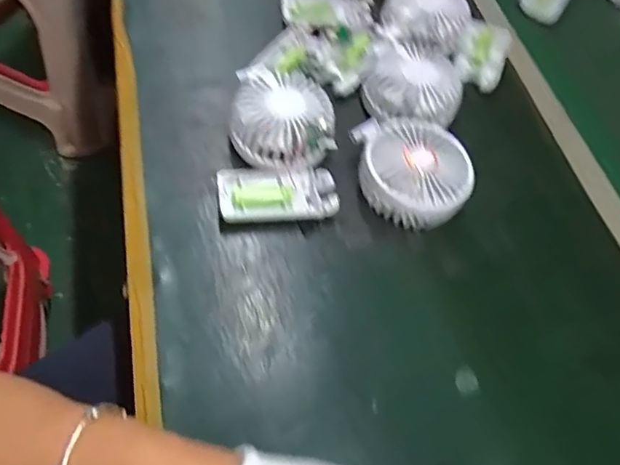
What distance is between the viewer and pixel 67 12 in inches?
38.35

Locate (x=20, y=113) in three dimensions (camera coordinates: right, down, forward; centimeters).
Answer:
(-66.1, -27.1, 118.0)

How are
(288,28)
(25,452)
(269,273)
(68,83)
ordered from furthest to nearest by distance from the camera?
1. (68,83)
2. (288,28)
3. (269,273)
4. (25,452)

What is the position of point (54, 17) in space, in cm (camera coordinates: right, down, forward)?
(-48.8, -41.2, 97.8)

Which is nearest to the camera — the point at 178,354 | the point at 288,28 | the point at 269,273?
the point at 178,354

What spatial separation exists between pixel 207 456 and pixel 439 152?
28.8 cm

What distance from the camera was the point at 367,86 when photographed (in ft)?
1.66

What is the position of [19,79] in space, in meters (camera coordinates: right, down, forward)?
(-0.625, -0.330, 1.108)

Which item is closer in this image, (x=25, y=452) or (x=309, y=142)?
(x=25, y=452)

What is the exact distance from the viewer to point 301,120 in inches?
17.28

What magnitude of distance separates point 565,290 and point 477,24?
29.8cm

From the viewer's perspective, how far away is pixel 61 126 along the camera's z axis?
117.3cm

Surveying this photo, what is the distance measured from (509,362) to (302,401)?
162mm

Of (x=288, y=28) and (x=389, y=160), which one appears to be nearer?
(x=389, y=160)

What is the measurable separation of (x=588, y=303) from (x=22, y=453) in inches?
15.61

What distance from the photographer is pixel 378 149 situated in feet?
1.46

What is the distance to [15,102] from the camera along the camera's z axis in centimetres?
115.5

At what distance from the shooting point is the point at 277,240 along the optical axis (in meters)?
0.43

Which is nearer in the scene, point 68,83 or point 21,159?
point 68,83

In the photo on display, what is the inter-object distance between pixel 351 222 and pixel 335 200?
25mm

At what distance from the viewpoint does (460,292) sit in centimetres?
44.1

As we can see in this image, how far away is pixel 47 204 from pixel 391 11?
39.40 inches

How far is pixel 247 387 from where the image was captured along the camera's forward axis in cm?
37.8
